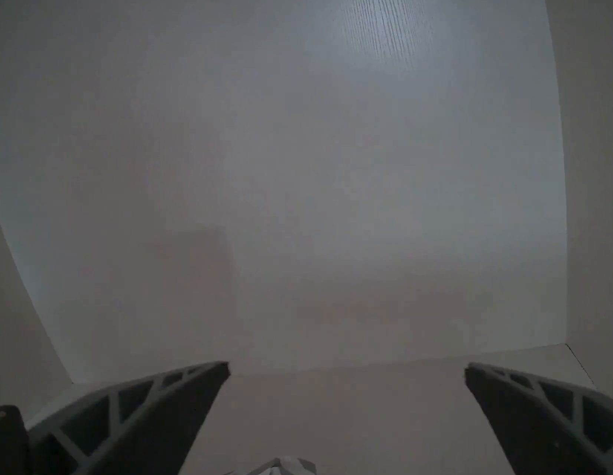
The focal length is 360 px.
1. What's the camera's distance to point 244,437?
46.1cm
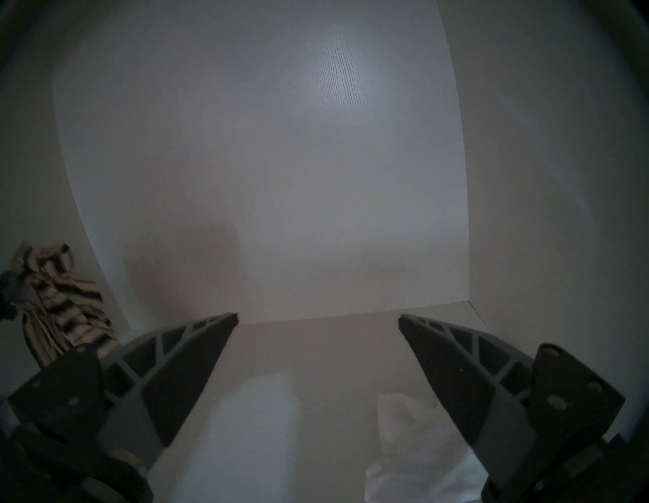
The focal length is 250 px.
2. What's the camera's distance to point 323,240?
50.0cm
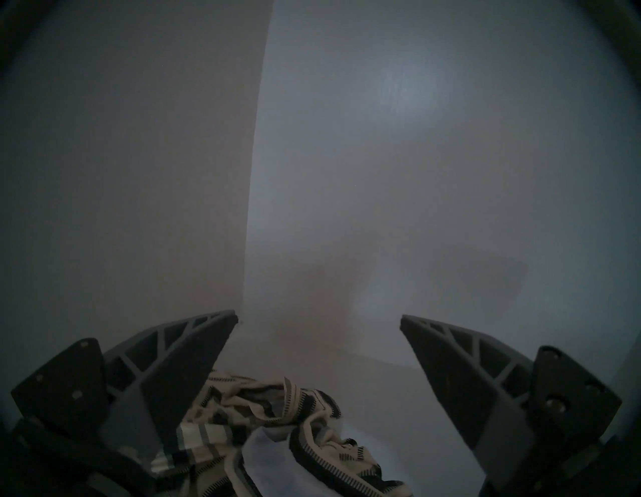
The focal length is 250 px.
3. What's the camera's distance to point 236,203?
36.6cm
